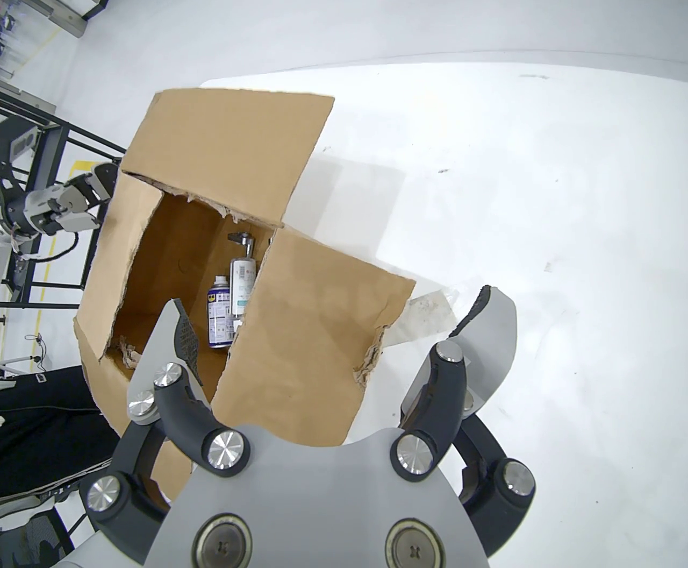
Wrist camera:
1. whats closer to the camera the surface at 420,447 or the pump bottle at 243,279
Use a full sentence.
Checking the surface at 420,447 against the pump bottle at 243,279, the one with less depth is the surface at 420,447.
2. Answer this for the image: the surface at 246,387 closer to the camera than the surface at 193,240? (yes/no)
yes
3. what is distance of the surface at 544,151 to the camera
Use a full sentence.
The range from the camera to the surface at 544,151 is 27.2 cm.
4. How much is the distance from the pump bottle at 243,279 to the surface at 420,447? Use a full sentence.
Measured point to point, the pump bottle at 243,279 and the surface at 420,447 are 36.7 cm apart.
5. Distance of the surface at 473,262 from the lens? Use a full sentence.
Measured from the camera, the surface at 473,262 is 29.5 cm away.
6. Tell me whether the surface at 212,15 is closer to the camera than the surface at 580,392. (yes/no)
no
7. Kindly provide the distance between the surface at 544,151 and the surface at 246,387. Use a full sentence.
As the crow flies, the surface at 544,151 to the surface at 246,387 is 39.8 cm.
